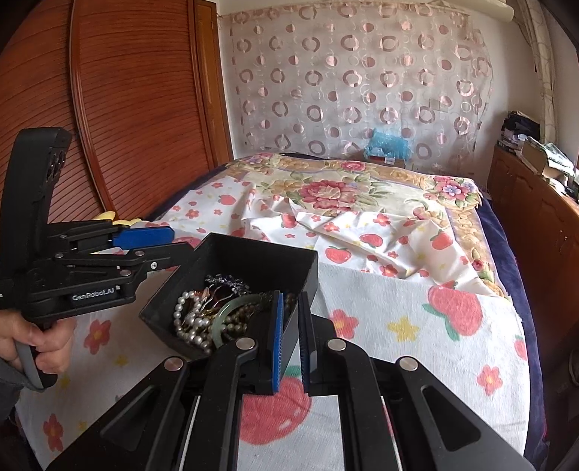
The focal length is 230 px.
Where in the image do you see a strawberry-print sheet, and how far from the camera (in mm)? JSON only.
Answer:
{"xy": [423, 327], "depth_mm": 190}

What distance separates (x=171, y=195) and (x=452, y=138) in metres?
1.999

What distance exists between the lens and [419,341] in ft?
0.586

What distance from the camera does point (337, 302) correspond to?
9.04 inches

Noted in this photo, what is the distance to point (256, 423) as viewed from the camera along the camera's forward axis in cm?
13.6

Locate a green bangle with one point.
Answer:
(226, 319)

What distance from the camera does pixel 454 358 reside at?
0.154m

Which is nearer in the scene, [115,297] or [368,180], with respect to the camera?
[115,297]

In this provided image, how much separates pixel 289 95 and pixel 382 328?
2012 millimetres

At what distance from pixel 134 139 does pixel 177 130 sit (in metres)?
0.269

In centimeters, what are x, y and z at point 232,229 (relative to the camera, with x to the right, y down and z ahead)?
(-20.4, -2.3, 81.7)

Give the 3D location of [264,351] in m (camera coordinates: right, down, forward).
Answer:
(-0.009, 0.042, 0.076)

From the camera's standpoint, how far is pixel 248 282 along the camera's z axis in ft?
0.826

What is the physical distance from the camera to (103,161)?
2.120ft

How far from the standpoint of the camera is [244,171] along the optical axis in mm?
1195

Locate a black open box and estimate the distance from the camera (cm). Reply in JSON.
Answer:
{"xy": [254, 259], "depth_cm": 23.8}

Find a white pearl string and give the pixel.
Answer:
(187, 319)

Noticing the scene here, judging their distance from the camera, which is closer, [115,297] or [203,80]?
[115,297]

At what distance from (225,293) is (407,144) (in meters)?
1.864

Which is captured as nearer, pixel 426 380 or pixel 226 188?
pixel 426 380

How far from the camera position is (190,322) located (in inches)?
7.58

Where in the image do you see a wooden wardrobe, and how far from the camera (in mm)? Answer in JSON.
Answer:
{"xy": [123, 102], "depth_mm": 644}
